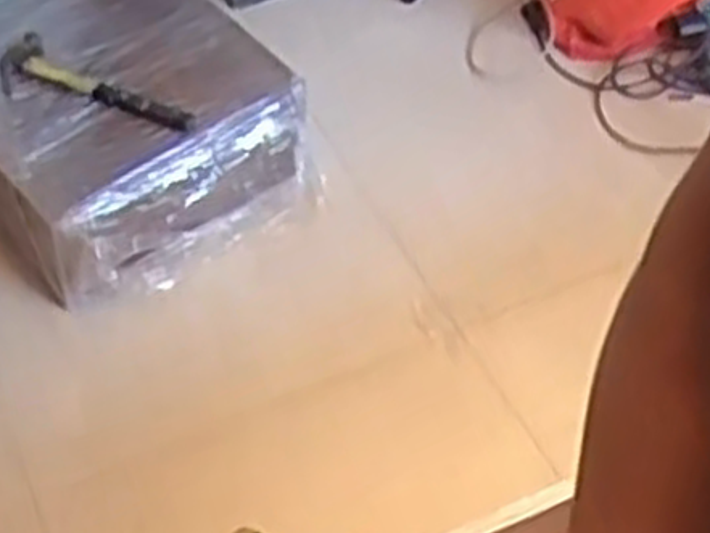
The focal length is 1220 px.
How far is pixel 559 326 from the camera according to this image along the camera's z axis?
1796 millimetres

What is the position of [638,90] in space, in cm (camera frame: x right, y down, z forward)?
(42.4, -26.4, 186.5)

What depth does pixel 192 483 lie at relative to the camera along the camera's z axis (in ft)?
5.396

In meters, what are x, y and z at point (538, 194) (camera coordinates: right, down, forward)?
(0.282, -0.113, 1.916)

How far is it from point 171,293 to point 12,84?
1.206 ft

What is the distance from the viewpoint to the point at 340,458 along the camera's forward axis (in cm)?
166.4

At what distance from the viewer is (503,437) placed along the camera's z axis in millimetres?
1716

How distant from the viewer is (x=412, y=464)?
1685 millimetres

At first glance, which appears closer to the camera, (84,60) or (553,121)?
(84,60)

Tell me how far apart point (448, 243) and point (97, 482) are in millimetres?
632

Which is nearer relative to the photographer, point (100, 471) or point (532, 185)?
point (100, 471)

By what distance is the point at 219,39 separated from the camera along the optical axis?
5.648 ft

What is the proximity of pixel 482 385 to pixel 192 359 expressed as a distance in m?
0.404

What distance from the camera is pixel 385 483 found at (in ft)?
5.497

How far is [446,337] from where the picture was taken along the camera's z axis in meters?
1.718

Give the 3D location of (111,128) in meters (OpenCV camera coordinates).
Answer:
(-0.331, -0.188, 1.638)

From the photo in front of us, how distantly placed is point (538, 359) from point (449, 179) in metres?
0.315

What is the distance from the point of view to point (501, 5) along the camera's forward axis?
1.977 metres

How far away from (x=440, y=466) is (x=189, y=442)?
0.343 meters

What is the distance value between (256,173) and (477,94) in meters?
0.405
